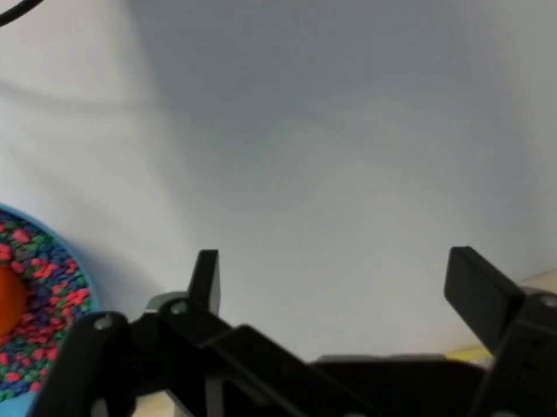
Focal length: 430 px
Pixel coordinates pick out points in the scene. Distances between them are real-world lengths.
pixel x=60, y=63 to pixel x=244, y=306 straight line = 24.2 centimeters
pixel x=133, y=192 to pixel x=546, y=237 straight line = 37.6 centimeters
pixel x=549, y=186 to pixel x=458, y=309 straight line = 31.1 centimeters
